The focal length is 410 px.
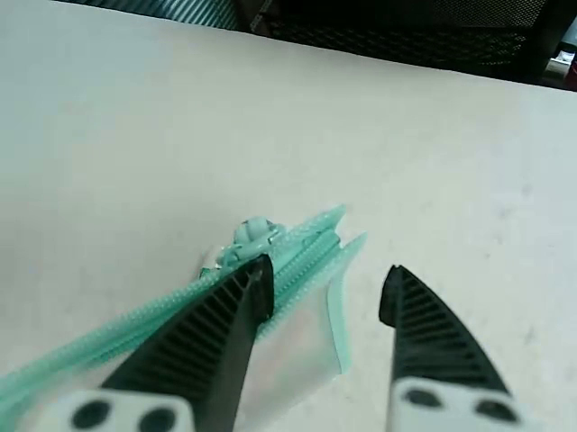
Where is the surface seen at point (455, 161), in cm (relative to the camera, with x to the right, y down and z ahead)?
(11.2, -3.9, 29.0)

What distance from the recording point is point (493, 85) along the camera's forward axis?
0.303 meters

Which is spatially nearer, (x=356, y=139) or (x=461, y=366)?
(x=461, y=366)

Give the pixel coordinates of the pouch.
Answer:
(306,241)

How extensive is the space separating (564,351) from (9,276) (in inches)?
14.78

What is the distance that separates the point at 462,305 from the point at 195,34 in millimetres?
284

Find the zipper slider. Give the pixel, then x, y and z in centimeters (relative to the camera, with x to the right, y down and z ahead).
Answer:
(254, 232), at (-1.7, 0.6, 16.1)

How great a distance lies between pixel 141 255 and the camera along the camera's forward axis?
0.936 feet

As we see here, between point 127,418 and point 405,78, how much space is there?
0.968ft

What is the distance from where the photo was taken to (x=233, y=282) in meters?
0.120

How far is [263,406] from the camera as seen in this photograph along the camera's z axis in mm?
254

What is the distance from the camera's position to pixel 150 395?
7.8 centimetres

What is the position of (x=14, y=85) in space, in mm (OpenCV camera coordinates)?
(-226, -104, 323)

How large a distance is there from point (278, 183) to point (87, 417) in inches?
9.03

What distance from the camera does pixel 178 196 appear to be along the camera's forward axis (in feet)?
0.966

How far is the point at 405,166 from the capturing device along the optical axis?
0.291 metres

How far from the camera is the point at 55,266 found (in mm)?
287

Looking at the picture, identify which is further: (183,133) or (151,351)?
(183,133)
